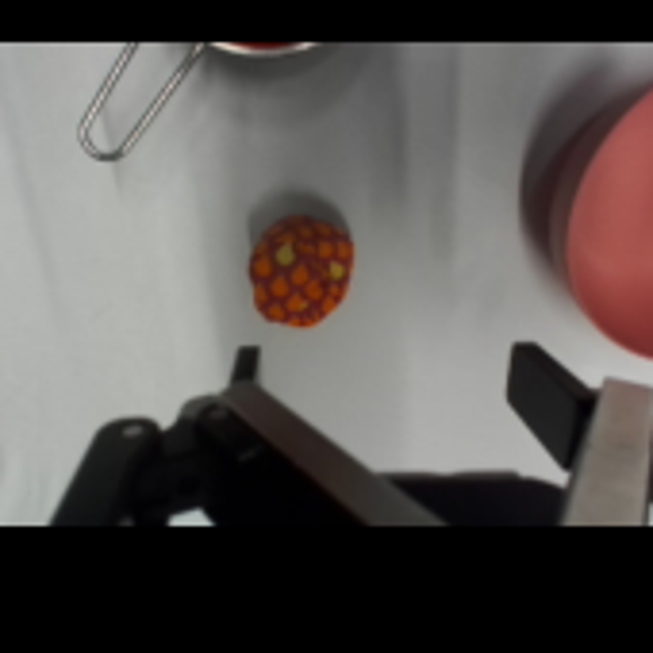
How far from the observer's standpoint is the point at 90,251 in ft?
1.006

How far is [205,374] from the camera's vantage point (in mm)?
349

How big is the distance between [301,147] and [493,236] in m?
0.143

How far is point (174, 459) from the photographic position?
0.329 ft

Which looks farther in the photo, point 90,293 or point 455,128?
point 90,293

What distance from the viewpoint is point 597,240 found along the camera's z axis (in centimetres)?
32.0

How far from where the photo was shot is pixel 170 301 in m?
0.325

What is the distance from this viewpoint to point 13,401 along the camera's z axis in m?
0.349

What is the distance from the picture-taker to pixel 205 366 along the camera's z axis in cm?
34.7

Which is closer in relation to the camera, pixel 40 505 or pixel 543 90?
pixel 543 90

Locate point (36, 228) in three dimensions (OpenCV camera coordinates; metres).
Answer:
(-0.197, -0.066, 0.298)

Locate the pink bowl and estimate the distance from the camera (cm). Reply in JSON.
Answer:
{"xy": [639, 209], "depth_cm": 31.5}

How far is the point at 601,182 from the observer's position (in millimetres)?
305

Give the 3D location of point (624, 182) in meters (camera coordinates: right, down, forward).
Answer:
(0.191, -0.094, 0.307)

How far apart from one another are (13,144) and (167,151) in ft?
0.323

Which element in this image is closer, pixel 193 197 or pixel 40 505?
pixel 193 197

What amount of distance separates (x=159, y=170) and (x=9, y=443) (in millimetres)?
255

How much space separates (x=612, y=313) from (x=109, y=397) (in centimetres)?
35.7
